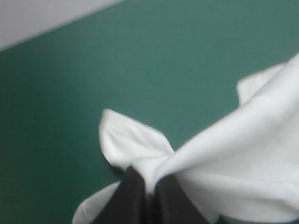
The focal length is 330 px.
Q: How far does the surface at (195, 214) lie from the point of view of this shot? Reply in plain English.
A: About 3.3 inches from the camera.
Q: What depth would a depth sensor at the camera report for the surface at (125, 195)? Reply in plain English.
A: Somewhere near 3.7 inches.
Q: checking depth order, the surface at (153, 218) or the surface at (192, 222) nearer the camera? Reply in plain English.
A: The surface at (192, 222) is closest.
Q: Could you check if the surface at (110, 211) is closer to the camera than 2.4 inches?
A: No
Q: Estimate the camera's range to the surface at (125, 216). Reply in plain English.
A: Maybe 3.3 inches.
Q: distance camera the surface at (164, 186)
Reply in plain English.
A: That's 3.9 inches.
